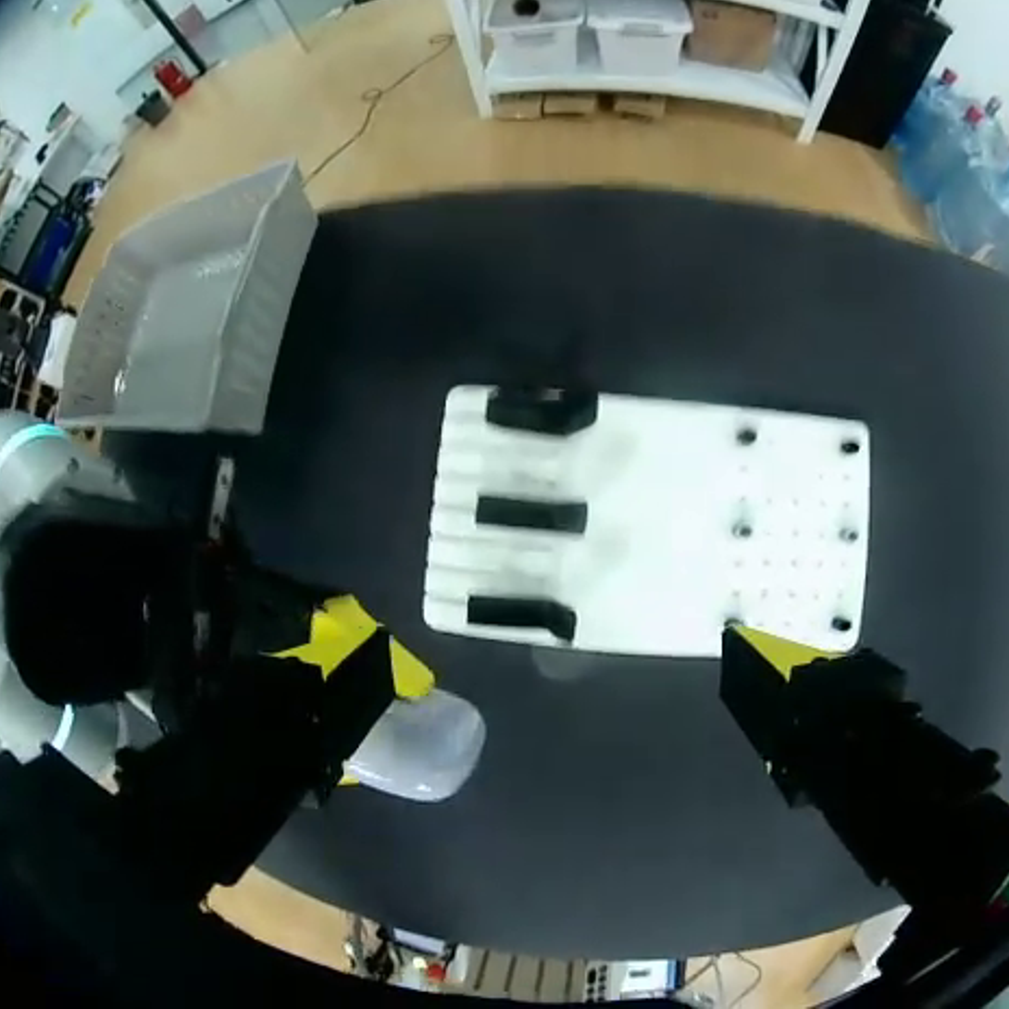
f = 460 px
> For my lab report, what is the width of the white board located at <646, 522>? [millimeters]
164 millimeters
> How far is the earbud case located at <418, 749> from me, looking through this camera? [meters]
0.103 meters
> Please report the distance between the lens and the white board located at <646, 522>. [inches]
11.1 inches
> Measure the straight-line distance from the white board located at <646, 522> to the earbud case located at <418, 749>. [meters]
0.203 meters
